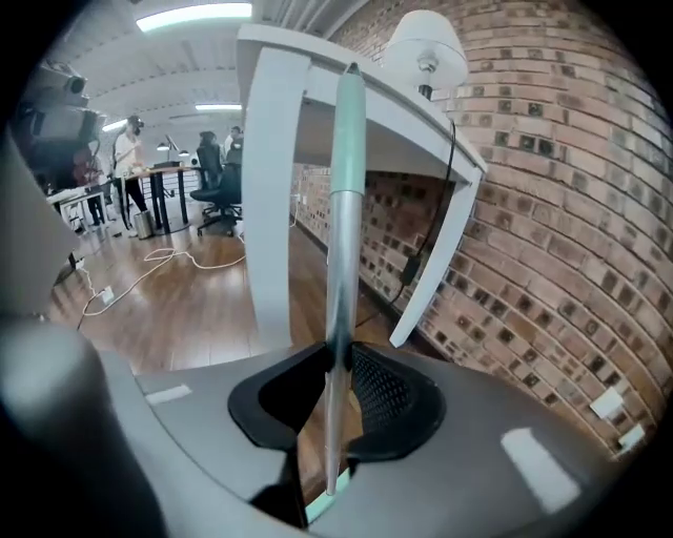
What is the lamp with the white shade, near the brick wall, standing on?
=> The lamp is standing on a white table.
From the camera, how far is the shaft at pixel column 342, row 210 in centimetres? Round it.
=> 9 centimetres
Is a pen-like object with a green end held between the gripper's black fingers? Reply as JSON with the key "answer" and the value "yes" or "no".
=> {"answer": "yes"}
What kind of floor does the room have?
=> A brown wooden floor
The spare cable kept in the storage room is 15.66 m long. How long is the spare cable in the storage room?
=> The spare cable is 15.66 m long.
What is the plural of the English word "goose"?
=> The plural of "goose" is "geese".
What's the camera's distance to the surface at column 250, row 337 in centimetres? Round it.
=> 59 centimetres
